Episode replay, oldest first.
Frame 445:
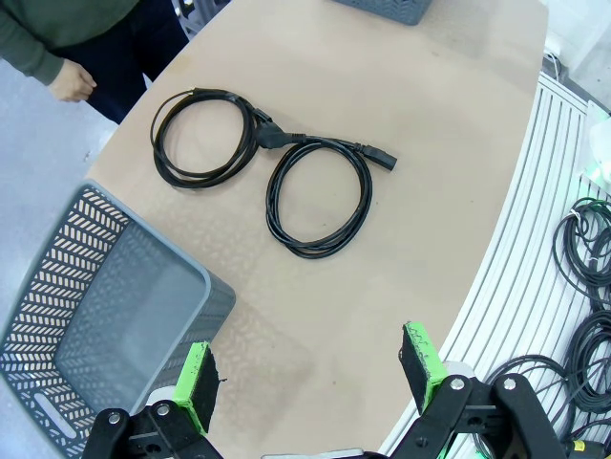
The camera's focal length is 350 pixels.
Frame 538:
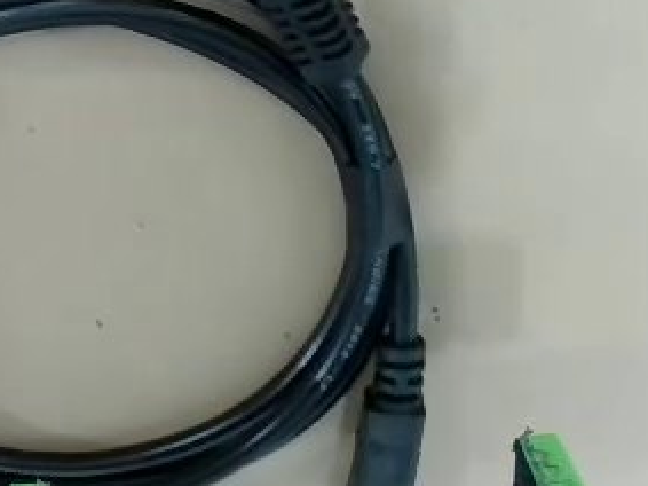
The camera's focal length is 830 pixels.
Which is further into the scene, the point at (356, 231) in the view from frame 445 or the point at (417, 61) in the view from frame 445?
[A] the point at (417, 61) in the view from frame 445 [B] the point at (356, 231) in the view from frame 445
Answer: A
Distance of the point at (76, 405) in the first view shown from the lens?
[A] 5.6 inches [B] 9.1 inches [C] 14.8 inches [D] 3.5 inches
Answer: C
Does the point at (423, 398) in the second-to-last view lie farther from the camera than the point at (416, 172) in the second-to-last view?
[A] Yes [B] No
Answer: B
